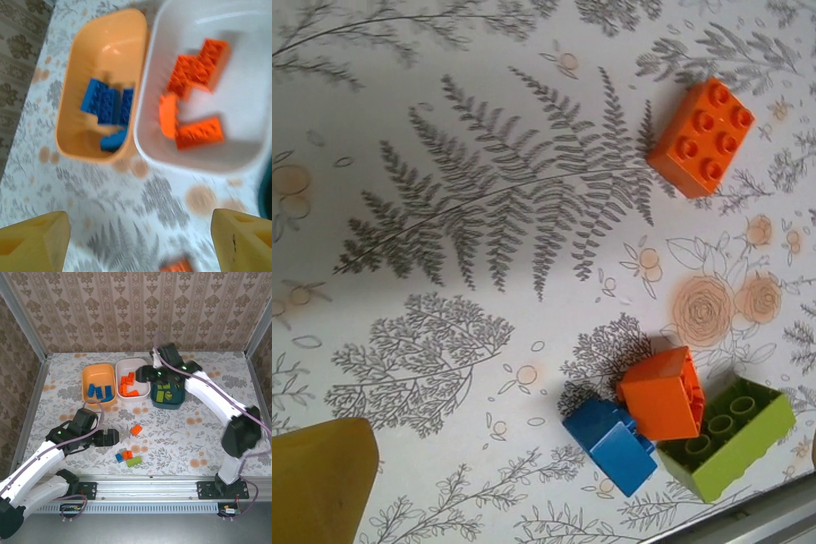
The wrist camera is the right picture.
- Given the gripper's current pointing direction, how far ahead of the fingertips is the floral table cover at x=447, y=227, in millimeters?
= 105
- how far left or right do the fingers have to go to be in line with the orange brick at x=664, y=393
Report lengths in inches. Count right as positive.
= +1.3
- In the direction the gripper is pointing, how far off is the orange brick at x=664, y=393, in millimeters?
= 85
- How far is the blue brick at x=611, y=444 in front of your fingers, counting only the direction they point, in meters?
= 0.064
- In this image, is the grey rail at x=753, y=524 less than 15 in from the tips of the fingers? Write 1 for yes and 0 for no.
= 1
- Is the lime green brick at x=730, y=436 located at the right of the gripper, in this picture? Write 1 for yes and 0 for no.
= 1
